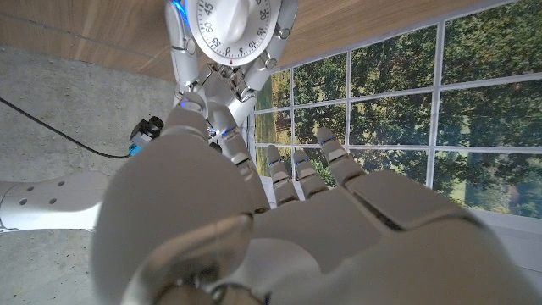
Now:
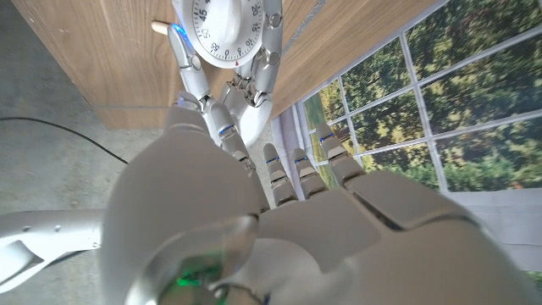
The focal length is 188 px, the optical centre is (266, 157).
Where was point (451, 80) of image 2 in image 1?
[372, 105]
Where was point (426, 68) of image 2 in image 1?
[358, 89]
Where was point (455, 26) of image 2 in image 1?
[384, 63]
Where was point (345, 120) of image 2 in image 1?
[288, 111]
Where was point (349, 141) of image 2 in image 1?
[288, 132]
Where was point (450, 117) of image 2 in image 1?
[363, 134]
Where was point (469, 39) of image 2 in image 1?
[390, 78]
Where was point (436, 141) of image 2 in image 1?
[350, 149]
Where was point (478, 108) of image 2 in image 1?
[381, 133]
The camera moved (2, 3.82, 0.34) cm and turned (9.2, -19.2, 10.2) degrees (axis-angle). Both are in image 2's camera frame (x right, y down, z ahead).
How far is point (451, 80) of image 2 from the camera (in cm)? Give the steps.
In image 1: (372, 105)
Lens distortion: small, but non-square pixels can throw off triangulation
Estimated depth ≈ 42.5 cm
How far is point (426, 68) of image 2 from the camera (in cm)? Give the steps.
In image 1: (358, 89)
Lens distortion: small, but non-square pixels can throw off triangulation
Estimated depth ≈ 45.9 cm
